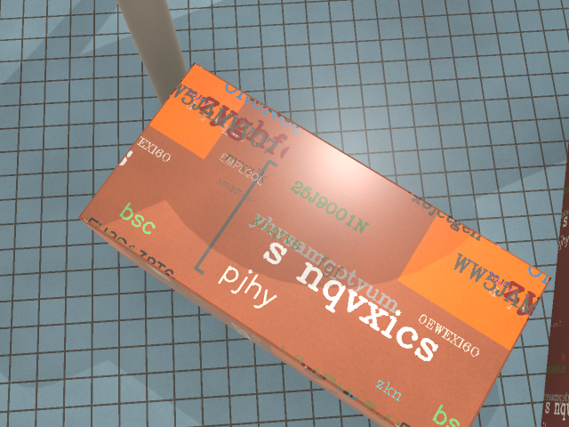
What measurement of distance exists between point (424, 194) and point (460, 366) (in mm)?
104

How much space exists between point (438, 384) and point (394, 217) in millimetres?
52

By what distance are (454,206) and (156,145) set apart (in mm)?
135

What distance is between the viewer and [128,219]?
20.2 centimetres

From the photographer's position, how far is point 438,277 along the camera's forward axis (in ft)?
0.651

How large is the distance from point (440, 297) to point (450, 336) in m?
0.012

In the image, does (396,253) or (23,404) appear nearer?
(396,253)

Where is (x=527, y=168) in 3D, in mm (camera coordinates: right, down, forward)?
(106, -20, 283)

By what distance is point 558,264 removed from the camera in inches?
10.61

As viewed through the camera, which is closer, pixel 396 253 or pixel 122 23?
pixel 396 253

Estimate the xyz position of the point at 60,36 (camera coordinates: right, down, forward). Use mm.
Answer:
(-102, -81, 298)

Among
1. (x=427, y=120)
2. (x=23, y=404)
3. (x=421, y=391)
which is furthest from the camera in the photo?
(x=427, y=120)

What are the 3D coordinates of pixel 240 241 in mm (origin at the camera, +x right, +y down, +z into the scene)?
(-14, 9, 201)

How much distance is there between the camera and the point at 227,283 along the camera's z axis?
0.197 metres

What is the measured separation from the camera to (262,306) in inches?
7.70

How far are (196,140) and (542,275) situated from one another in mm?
116

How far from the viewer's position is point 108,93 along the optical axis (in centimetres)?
29.1

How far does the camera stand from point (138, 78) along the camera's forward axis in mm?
293

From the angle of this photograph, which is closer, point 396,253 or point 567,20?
point 396,253

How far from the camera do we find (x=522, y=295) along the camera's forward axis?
0.647 feet

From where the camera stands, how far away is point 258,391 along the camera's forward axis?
0.259 meters

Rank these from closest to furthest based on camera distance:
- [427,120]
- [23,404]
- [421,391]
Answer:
[421,391], [23,404], [427,120]

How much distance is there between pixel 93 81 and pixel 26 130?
3.7 centimetres
